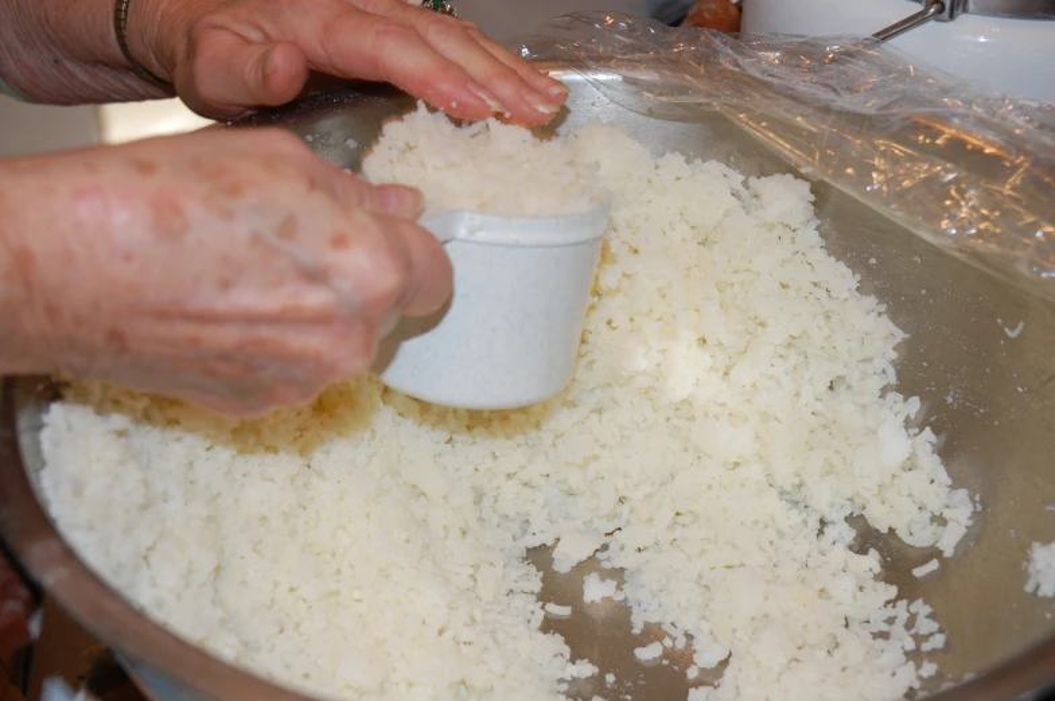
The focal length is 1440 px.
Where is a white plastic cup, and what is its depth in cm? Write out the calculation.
Location: (501, 312)
Edge pixels: (420, 398), (606, 205)
Size in the image = √((606 - 420)² + (398 - 205)²) = 268 px
True size ≈ 9.8 cm
Depth = focal length · true size / size in the image = 1440 · 9.8 / 268 = 52.7 cm
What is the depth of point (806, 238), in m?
0.632
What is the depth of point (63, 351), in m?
0.437
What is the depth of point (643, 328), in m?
0.629
